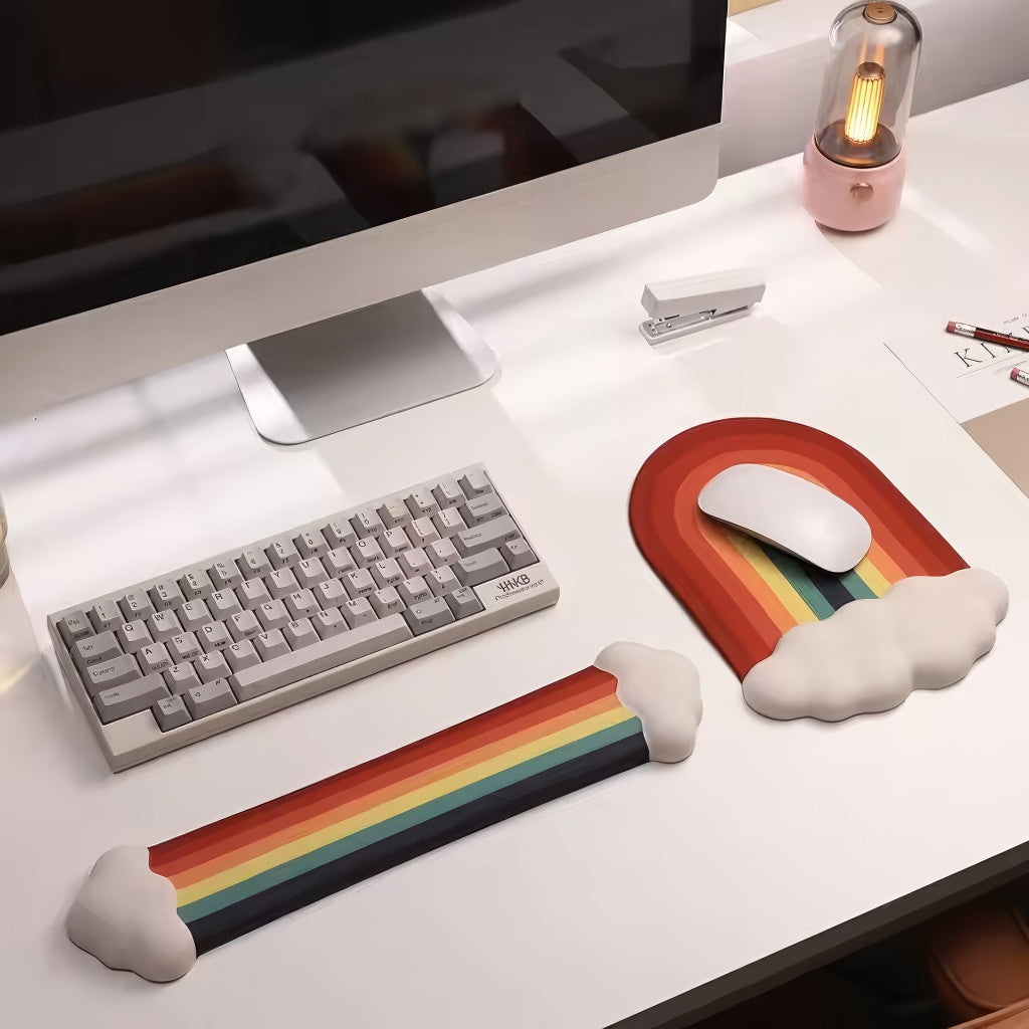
the aluminum monitor stand at (359, 368) end-to-end length	0.16 m
depth order the gray keycap at (320, 655) vs the white stapler at (698, 302) - farther	The white stapler
the white stapler at (698, 302) actual length	0.09 m
